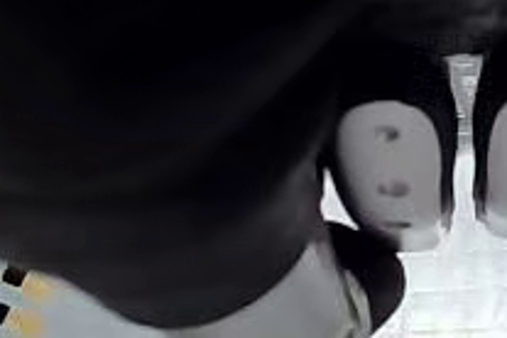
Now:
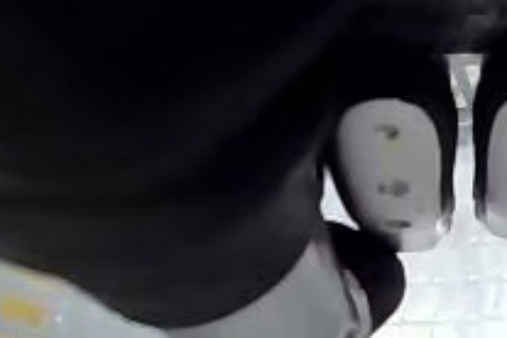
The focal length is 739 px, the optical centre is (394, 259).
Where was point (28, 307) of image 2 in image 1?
hidden
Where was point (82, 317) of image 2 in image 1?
hidden
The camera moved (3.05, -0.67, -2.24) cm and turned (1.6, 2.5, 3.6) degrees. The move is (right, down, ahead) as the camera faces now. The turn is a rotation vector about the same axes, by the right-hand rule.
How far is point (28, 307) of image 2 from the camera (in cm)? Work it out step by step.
Match in image 1: hidden, so can't triangulate
Depth by eye: about 25.7 cm
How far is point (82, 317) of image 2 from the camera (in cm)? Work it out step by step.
Match in image 1: hidden, so can't triangulate
Depth by eye: about 27.9 cm
